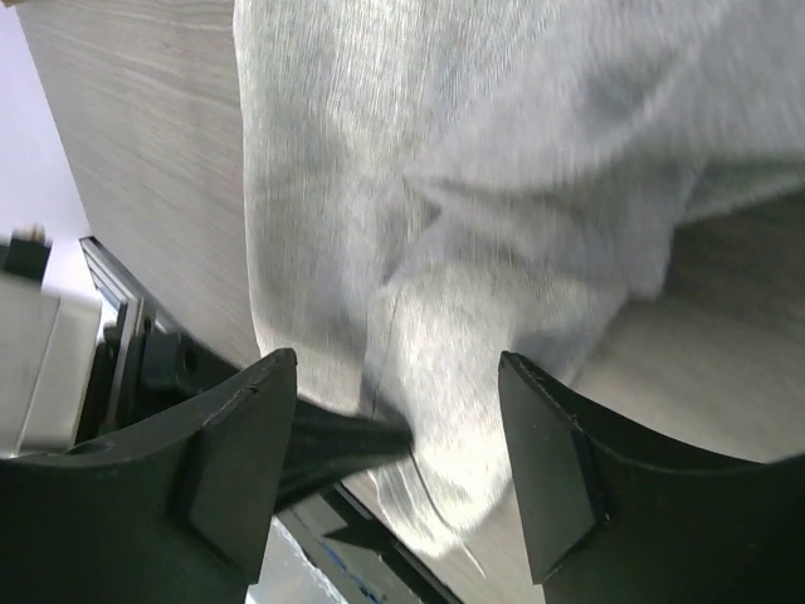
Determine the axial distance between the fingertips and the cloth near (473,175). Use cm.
Roughly 4.1 cm ahead of the tips.
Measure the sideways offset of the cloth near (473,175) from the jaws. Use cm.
2.3 cm right, more or less.
